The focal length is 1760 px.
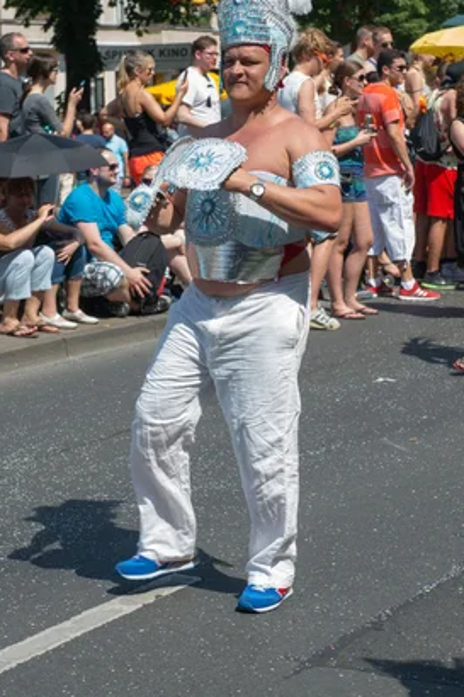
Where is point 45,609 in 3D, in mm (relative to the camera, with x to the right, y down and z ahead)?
(-642, 896, 6085)

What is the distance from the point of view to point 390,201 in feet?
46.8

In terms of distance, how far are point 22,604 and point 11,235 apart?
573 cm

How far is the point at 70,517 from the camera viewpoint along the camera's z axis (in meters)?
7.37

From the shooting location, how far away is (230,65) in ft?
19.4

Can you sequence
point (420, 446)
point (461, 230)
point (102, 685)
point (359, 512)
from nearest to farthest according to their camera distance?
point (102, 685) < point (359, 512) < point (420, 446) < point (461, 230)

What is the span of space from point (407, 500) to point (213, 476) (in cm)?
99

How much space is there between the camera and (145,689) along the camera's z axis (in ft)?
17.2

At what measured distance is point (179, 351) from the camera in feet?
19.9

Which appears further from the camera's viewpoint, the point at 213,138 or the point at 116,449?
the point at 116,449

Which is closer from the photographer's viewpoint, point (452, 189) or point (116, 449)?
point (116, 449)

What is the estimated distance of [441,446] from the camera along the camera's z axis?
8.66 metres

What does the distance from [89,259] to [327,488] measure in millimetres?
5363

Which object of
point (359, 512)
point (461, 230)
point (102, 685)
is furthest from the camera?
point (461, 230)

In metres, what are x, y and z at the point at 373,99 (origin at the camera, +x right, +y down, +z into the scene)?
(1.11, -1.96, 13.82)

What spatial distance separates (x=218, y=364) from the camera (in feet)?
19.8

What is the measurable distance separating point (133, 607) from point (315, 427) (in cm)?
325

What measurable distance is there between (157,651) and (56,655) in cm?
32

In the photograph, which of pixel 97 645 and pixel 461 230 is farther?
pixel 461 230

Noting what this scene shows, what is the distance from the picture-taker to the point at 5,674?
5.42m

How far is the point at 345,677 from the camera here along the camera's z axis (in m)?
5.31

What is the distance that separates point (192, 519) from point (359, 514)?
1233 millimetres

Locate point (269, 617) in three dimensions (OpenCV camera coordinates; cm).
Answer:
(13, 90, 592)
